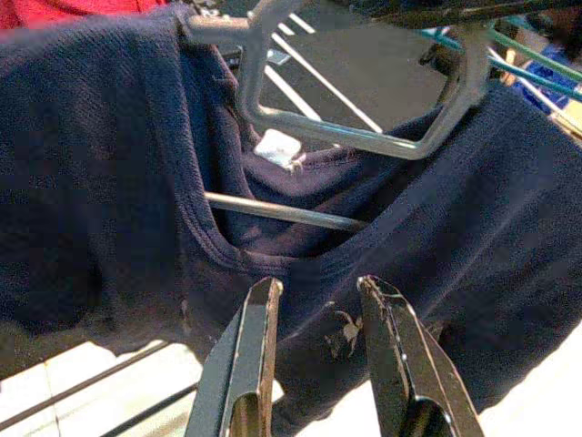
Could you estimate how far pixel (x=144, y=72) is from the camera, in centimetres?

Approx. 13.4 centimetres.

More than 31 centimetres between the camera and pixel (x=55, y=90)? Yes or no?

No.

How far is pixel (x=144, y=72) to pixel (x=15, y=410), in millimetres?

Approx. 938 millimetres.

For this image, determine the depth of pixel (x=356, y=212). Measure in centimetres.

Approx. 17.8 centimetres.

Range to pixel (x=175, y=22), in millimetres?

Approx. 133 millimetres.

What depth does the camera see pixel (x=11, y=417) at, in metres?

Approx. 0.738 metres.

